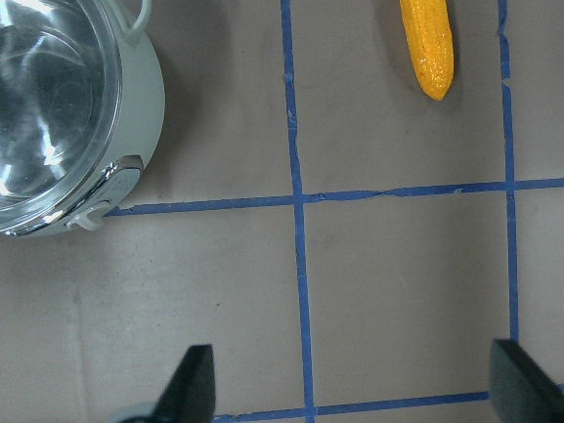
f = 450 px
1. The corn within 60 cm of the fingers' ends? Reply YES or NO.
YES
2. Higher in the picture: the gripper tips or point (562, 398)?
the gripper tips
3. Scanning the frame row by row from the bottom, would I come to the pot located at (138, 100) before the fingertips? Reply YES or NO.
NO
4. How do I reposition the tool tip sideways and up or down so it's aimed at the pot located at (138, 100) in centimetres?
15.9 left; 11.1 up
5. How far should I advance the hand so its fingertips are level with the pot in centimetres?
22.5
